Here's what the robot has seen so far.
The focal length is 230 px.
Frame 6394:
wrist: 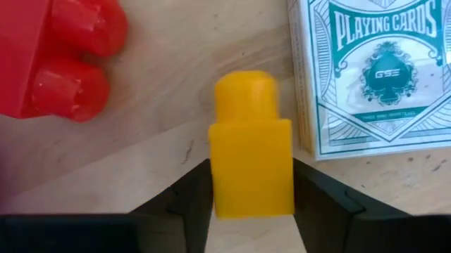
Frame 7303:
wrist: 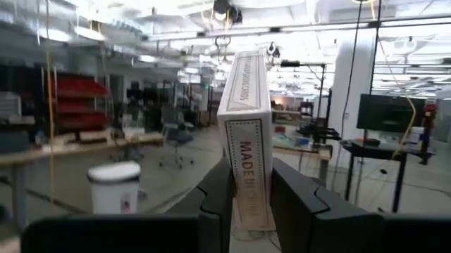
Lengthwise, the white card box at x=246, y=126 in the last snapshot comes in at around 9.6 cm.
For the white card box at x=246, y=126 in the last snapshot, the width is 1.7 cm.
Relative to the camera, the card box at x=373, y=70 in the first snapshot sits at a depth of 9.1 cm.
